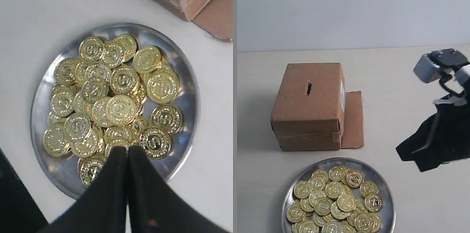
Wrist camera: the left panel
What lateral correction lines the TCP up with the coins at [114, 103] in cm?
1.0 left
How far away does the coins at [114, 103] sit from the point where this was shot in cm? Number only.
29.9
